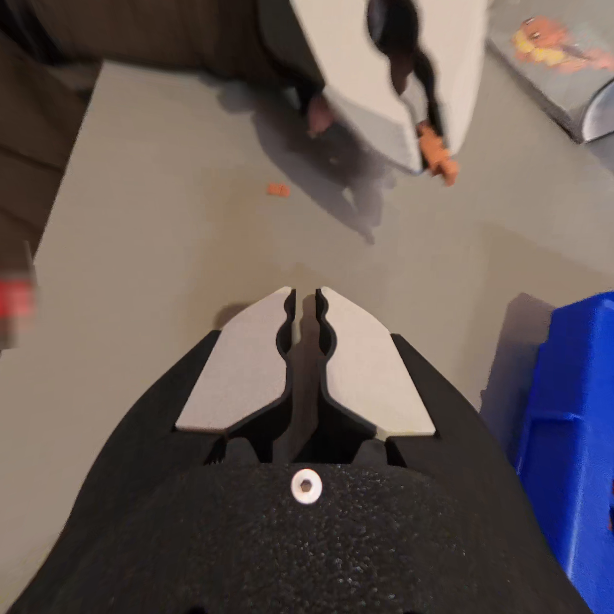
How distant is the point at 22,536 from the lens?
123 mm

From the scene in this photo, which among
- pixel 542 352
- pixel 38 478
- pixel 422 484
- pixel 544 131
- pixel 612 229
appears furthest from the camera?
pixel 544 131

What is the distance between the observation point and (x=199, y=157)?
19.8 cm

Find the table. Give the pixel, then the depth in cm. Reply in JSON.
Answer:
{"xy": [166, 267], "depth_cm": 16.9}

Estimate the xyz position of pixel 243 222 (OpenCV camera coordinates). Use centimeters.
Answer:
(-4.5, -6.1, 18.4)

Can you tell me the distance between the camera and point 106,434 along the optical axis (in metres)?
0.139

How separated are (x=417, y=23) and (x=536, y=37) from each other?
30.2cm

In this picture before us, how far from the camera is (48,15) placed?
207mm

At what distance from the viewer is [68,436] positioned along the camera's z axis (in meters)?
0.137

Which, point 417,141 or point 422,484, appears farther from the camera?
point 417,141

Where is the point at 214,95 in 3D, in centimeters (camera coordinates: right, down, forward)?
(-7.8, -17.9, 21.8)

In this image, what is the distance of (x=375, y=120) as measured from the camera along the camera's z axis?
0.109 meters

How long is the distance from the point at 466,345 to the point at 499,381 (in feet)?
0.094

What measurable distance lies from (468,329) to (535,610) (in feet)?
0.514

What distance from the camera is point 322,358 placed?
160mm

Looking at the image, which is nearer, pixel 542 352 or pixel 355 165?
pixel 542 352

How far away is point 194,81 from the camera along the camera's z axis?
0.221m
